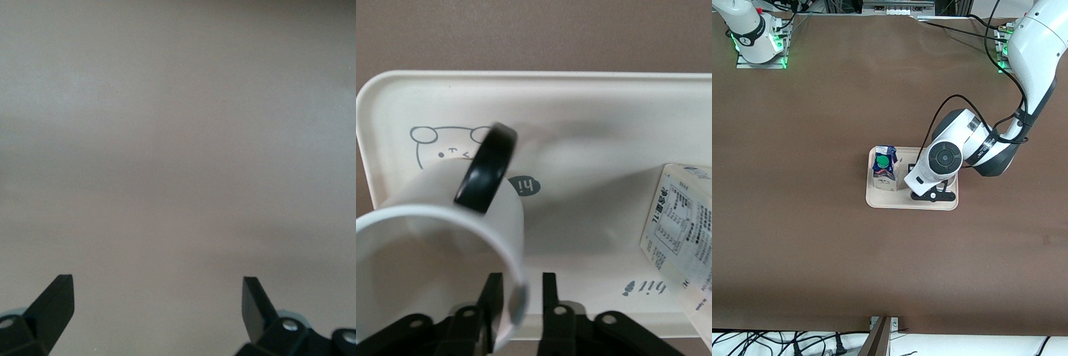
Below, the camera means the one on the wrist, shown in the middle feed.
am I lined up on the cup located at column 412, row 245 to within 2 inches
No.

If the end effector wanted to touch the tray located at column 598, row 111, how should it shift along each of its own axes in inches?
Travel 1.9 inches right, 4.2 inches up and 1.5 inches forward.

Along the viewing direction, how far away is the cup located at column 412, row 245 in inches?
It's 8.3 inches away.

